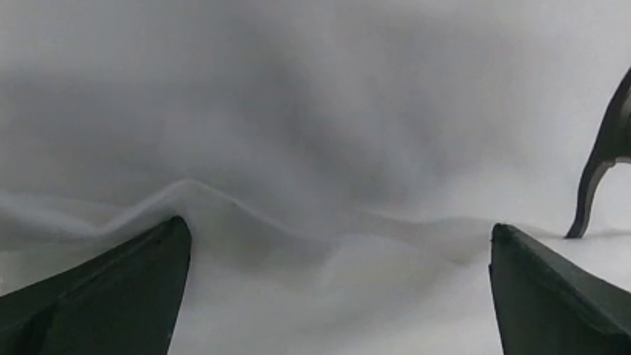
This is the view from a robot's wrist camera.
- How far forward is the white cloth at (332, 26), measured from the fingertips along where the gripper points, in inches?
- 1.3 inches.
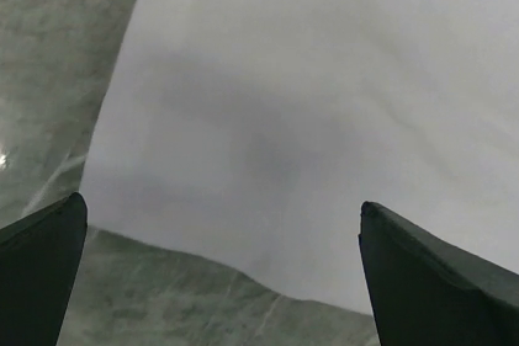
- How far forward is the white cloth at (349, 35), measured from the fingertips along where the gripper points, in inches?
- 4.3 inches.
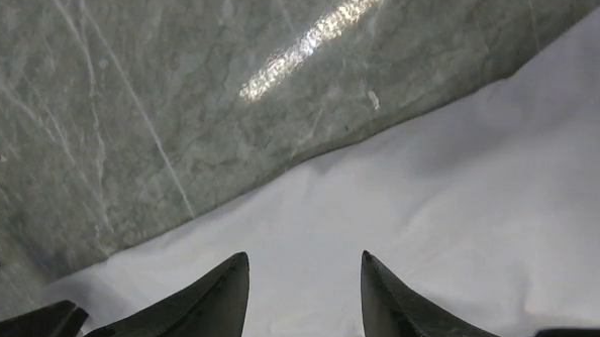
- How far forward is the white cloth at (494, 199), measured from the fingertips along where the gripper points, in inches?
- 1.8 inches.
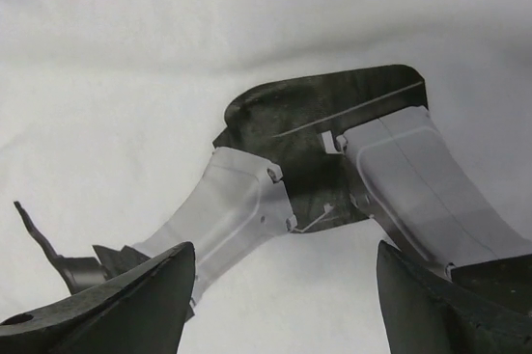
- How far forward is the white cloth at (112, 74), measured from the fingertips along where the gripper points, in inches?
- 2.5 inches.
